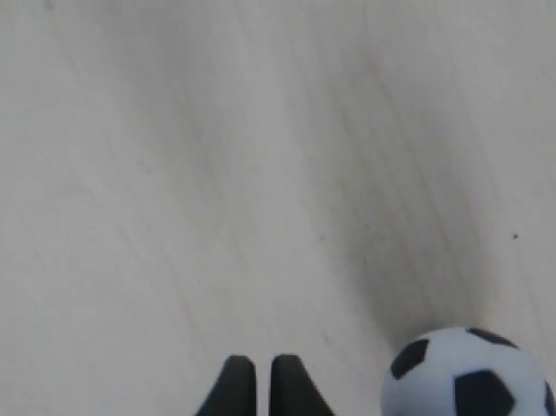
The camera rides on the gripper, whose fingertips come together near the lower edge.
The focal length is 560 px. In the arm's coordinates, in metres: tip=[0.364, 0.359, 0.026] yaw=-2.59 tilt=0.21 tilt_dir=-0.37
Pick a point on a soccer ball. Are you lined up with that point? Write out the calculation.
Soccer ball: pixel (468, 401)
Going straight down, the gripper lands at: (273, 360)
Offset right in the image: about 0.039 m
Offset up in the image: about 0.008 m (as if seen from straight overhead; perspective puts the point's pixel below the landing spot)
Image right, in the arm's axes = (cos(yaw), sin(yaw)) = (cos(-2.59), sin(-2.59)) = (-0.852, -0.524)
Image up, in the arm's axes = (-sin(yaw), cos(yaw)) = (0.524, -0.852)
Move = offset right * image right + offset up * image up = 0.039 * (-0.852, -0.524) + 0.008 * (0.524, -0.852) = (-0.029, -0.027) m
Goal = tip + move = (0.364, 0.359) + (-0.029, -0.027) = (0.335, 0.332) m
Length of the move = sqrt((-0.029)^2 + (-0.027)^2) = 0.040 m
Lined up (within 0.02 m)? 0.040 >= 0.02, so no
